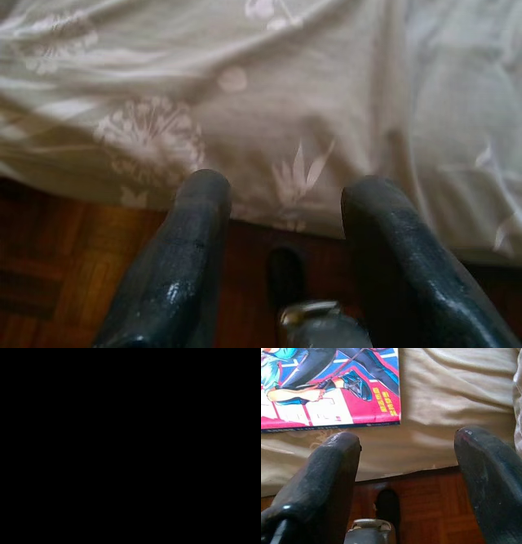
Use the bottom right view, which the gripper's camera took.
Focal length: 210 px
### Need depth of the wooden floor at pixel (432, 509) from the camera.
It's roughly 0.739 meters from the lens.

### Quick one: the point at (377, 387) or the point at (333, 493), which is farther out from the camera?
The point at (377, 387) is further away.

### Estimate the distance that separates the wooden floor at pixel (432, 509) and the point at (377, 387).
I get 0.598 meters.

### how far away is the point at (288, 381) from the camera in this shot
Roughly 0.253 meters from the viewpoint.

